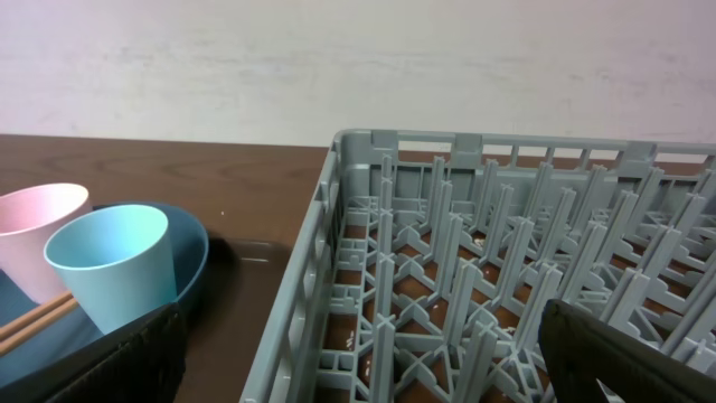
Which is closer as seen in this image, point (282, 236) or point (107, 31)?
point (282, 236)

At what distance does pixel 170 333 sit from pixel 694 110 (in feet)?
2.446

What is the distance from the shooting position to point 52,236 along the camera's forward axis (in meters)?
0.249

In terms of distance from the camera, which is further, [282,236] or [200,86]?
[200,86]

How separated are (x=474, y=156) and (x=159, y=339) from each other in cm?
38.1

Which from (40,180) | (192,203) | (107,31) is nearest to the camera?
(192,203)

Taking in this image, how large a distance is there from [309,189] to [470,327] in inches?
11.30

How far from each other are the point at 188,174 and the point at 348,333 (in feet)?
1.211

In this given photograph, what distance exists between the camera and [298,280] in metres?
0.207

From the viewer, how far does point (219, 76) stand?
0.574 m

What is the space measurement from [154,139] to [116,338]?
2.144 ft

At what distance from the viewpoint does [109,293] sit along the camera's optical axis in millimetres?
241

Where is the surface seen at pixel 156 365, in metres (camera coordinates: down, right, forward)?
(0.040, -0.048, 0.087)

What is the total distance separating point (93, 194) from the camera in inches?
18.85

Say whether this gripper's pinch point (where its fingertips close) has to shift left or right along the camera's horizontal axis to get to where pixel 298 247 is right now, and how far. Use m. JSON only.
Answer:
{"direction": "left", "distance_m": 0.035}

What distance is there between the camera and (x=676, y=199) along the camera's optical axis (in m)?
0.411

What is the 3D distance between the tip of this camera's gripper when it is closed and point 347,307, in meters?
0.212

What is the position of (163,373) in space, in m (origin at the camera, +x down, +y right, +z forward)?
(0.044, -0.049, 0.092)

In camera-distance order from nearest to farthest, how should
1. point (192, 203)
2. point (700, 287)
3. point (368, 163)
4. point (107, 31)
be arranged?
point (700, 287)
point (368, 163)
point (192, 203)
point (107, 31)

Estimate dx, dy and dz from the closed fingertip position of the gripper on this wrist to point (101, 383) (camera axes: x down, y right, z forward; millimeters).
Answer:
(1, -49, -25)

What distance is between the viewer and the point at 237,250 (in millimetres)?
372

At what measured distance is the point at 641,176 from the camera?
1.330 feet

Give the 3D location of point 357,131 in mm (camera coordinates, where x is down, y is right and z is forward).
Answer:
(-77, 3, 409)

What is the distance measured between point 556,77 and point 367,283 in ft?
1.437

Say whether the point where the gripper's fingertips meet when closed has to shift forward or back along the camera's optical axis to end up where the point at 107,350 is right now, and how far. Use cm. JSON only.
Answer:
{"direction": "back", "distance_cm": 2.2}

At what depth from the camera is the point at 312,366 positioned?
0.777 ft

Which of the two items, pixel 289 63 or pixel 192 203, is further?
pixel 289 63
